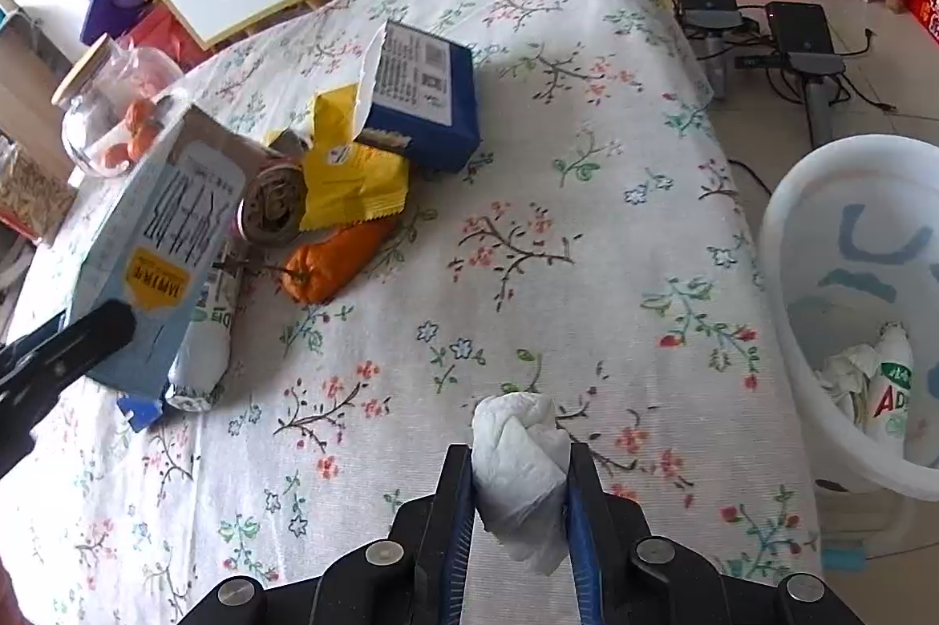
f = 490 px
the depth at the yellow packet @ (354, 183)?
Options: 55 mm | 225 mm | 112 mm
225 mm
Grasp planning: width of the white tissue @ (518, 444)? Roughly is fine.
20 mm
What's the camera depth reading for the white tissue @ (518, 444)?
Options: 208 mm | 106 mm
106 mm
